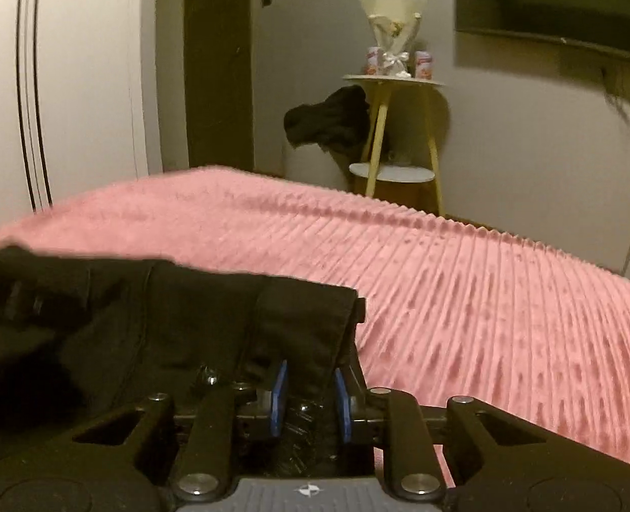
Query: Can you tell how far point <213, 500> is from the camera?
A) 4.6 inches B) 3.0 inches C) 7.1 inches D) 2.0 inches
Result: D
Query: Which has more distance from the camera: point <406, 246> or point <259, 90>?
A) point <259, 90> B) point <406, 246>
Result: A
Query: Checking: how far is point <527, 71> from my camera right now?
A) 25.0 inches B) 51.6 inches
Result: B
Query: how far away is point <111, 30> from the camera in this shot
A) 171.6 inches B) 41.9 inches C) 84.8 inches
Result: B
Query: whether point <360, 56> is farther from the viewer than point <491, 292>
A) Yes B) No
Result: A
